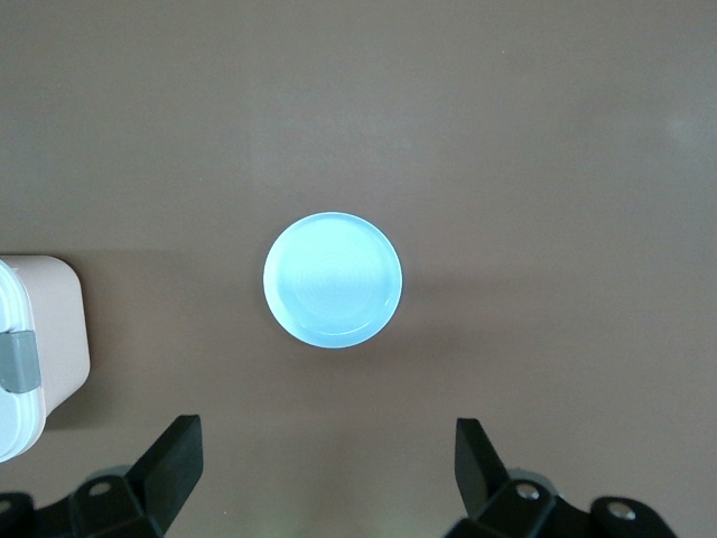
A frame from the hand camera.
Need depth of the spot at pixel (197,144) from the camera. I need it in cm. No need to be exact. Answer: 57 cm
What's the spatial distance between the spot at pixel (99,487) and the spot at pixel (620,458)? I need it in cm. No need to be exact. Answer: 74 cm
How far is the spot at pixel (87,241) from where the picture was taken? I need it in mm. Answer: 584 mm
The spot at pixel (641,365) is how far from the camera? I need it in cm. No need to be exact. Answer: 62 cm
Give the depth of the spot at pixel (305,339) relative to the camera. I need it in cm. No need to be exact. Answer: 59 cm
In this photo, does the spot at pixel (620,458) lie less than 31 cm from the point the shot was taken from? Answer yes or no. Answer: no
